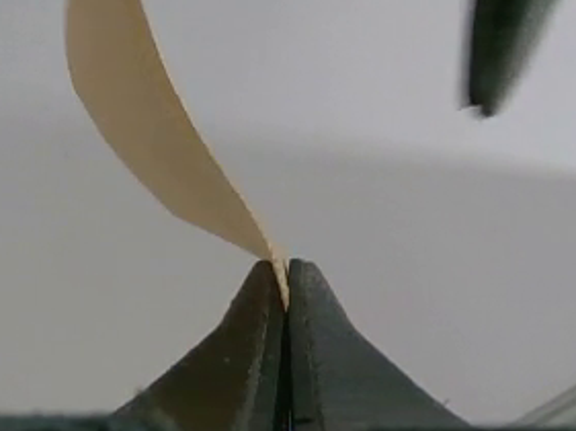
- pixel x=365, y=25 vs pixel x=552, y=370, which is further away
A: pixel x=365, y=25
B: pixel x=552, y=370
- B
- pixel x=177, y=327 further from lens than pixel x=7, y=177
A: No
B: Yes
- B
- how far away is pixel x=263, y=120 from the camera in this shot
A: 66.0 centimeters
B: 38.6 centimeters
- A
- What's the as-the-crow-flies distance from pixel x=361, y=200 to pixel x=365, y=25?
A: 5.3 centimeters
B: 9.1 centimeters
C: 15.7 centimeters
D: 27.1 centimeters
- C
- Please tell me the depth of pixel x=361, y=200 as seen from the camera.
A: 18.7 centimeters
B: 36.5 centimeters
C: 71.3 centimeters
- C
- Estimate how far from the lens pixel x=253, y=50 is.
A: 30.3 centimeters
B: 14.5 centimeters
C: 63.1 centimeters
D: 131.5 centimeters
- C
